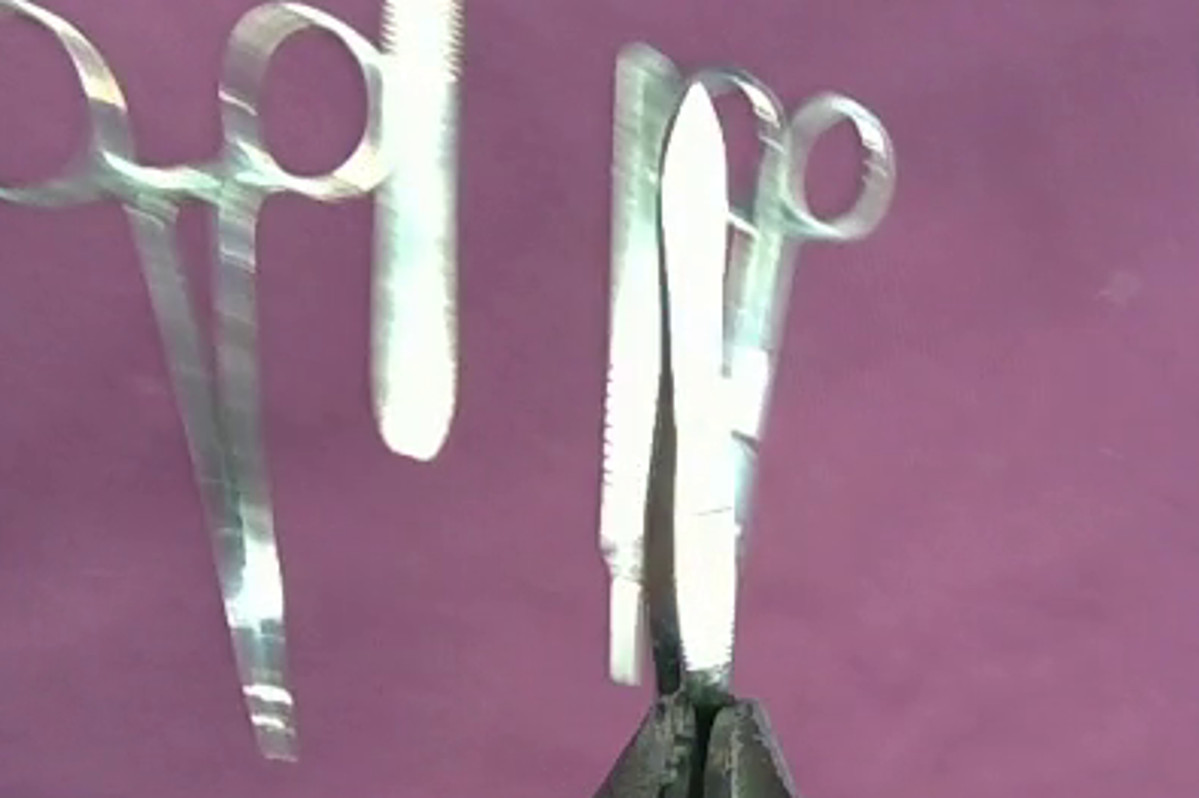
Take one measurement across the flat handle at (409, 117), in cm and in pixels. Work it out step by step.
Physical size ~ 1.2 cm
Endpoints: (384, 117), (457, 118)
Size in pixels = sqrt((457 - 384)**2 + (118 - 117)**2) = 73 px
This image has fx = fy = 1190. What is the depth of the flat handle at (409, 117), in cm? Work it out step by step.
Depth = focal length * physical size / size in pixels = 1190 * 1.2 / 73 = 19.6 cm
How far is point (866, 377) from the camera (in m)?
0.262
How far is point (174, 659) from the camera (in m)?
0.201
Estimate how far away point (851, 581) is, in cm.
27.6
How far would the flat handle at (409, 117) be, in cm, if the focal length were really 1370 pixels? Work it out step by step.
Depth = focal length * physical size / size in pixels = 1370 * 1.2 / 73 = 22.5 cm
